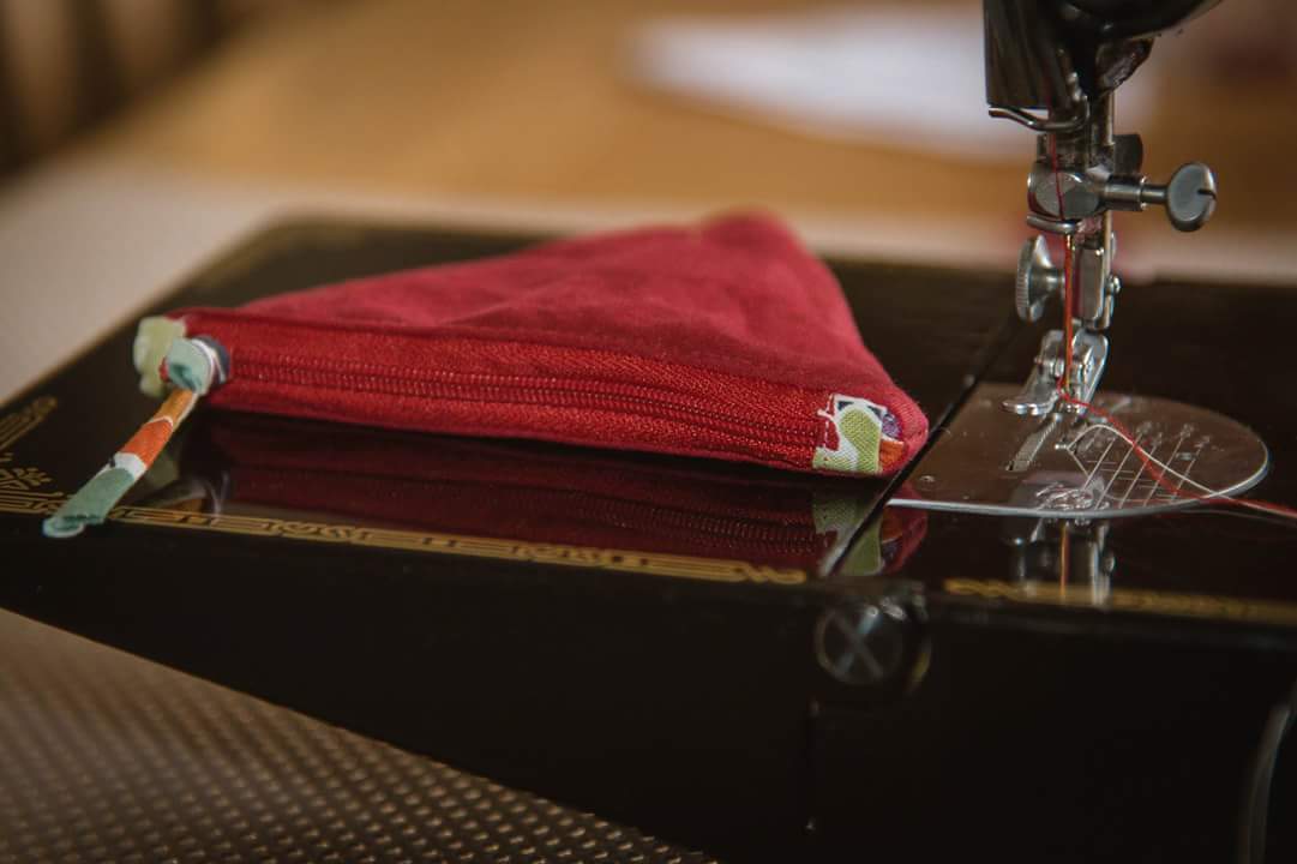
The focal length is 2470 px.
1. Determine whether the colorful printed fabric tab seen at (857, 437) is narrower than 30 millimetres. Return a boolean.
True
2. Give your best guess for how wide the shiny metal knob seen at (1171, 196) is.
8 millimetres
3. Calculate the distance from the red zippered pouch seen at (565, 352) to the zipper pull tab seen at (150, 437).
65 millimetres
4. Could you tell me how long the red zippered pouch is in the real world?
117 millimetres
5. Give the depth of the metal throat plate relative to the camera.
366 millimetres
6. Could you tell me how far apart the shiny metal knob seen at (1171, 196) and the zipper seen at (534, 394) really are?
100 millimetres
